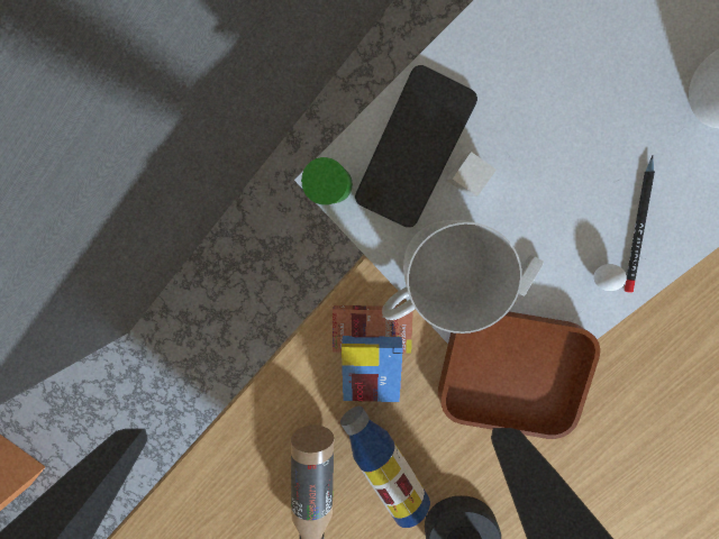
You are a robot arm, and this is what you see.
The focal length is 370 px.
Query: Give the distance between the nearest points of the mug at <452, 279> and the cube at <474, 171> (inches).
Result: 1.0 inches.
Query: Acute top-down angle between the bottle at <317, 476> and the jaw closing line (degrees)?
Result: 88°.
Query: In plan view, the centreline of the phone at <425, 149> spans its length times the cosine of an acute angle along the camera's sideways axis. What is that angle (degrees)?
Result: 65°.
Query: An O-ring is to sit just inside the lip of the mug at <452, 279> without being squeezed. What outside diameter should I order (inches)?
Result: 3.7 inches.
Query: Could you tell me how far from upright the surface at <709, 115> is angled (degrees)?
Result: 9°.
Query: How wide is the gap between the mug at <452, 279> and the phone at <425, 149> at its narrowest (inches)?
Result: 0.3 inches.
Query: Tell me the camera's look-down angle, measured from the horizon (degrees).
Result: 78°.
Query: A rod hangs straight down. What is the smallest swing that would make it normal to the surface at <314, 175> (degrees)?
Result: 0°.
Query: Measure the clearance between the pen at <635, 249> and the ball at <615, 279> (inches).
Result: 0.5 inches.
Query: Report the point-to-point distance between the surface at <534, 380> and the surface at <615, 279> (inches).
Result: 5.4 inches.
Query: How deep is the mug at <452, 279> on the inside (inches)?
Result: 3.0 inches.
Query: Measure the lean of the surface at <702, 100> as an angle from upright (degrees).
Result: 9°.
